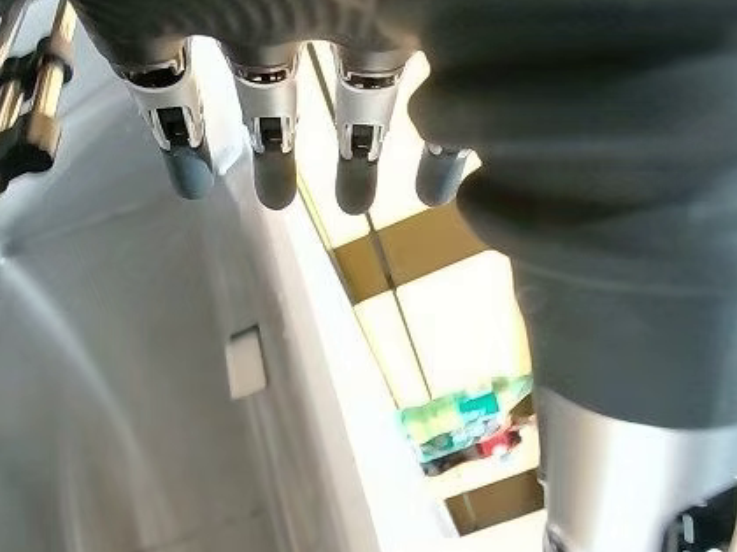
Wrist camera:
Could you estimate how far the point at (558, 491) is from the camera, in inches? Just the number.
2.9
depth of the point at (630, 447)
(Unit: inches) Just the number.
2.5
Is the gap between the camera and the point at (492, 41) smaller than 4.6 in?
Yes
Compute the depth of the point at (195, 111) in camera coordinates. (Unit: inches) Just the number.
5.5
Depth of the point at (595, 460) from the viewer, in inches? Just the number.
2.6
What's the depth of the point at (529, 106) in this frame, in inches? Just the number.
2.2
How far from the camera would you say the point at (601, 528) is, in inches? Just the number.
2.8
